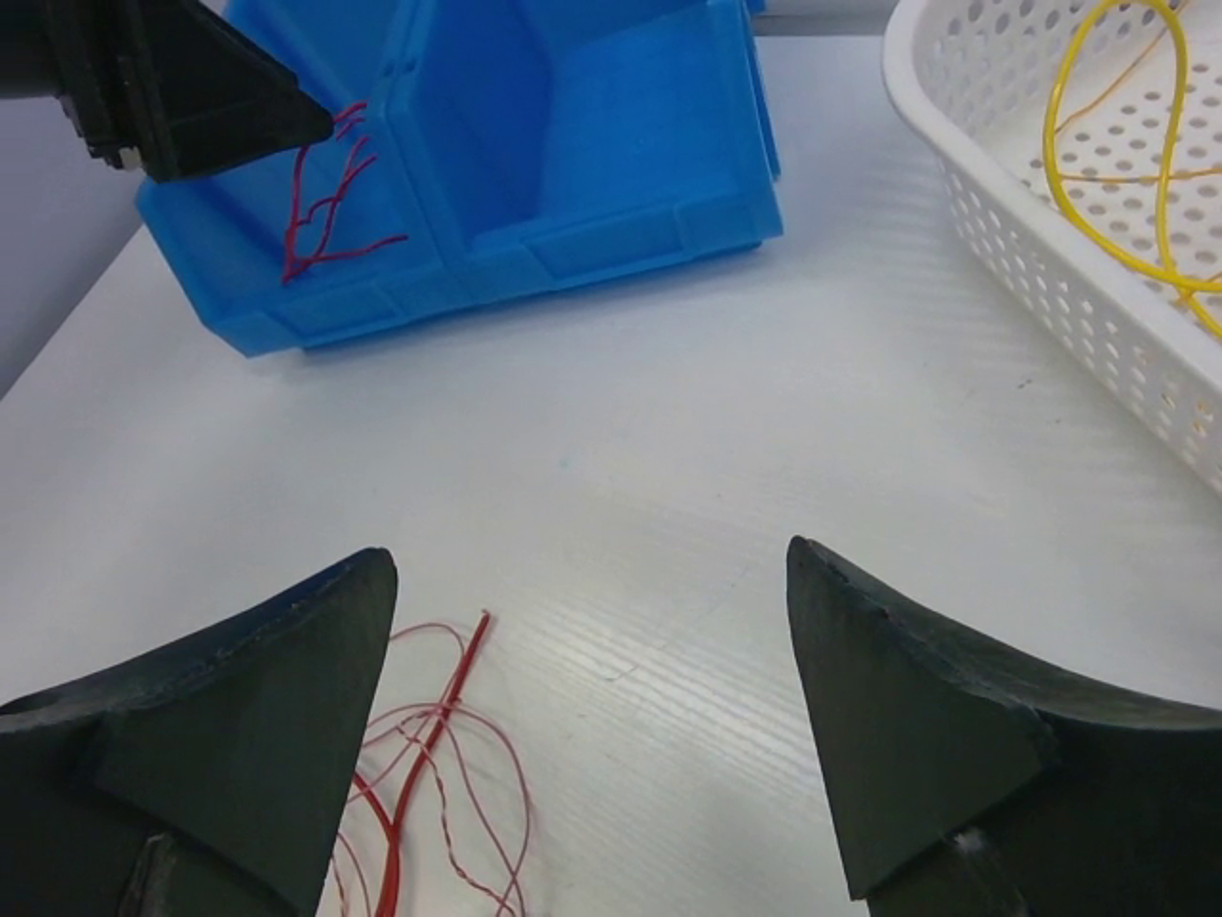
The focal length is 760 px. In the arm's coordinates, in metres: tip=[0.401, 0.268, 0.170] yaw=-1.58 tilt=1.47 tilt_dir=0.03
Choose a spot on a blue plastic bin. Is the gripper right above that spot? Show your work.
Blue plastic bin: pixel (566, 144)
Spot straight below the gripper: (745, 729)
Offset right in the picture: about -0.066 m
Offset up in the picture: about 0.336 m
Picture right, in the arm's axes = (cos(yaw), sin(yaw)) = (cos(-1.58), sin(-1.58)) = (-0.009, -1.000)
Picture up, in the arm's axes = (-sin(yaw), cos(yaw)) = (1.000, -0.009)
Move = offset right * picture right + offset up * picture up = -0.066 * (-0.009, -1.000) + 0.336 * (1.000, -0.009) = (0.337, 0.063) m
Target = tip + move = (0.401, 0.268) + (0.337, 0.063) = (0.738, 0.331) m
Length of the move = sqrt(0.337^2 + 0.063^2) = 0.343 m
Lined up (within 0.02 m)? 0.343 >= 0.02, so no
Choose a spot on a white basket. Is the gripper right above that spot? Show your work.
White basket: pixel (969, 65)
Spot straight below the gripper: (745, 729)
Offset right in the picture: about 0.129 m
Offset up in the picture: about 0.226 m
Picture right, in the arm's axes = (cos(yaw), sin(yaw)) = (cos(-1.58), sin(-1.58)) = (-0.009, -1.000)
Picture up, in the arm's axes = (-sin(yaw), cos(yaw)) = (1.000, -0.009)
Move = offset right * picture right + offset up * picture up = 0.129 * (-0.009, -1.000) + 0.226 * (1.000, -0.009) = (0.225, -0.131) m
Target = tip + move = (0.401, 0.268) + (0.225, -0.131) = (0.626, 0.137) m
Length of the move = sqrt(0.225^2 + (-0.131)^2) = 0.260 m
Lined up (within 0.02 m)? 0.260 >= 0.02, so no
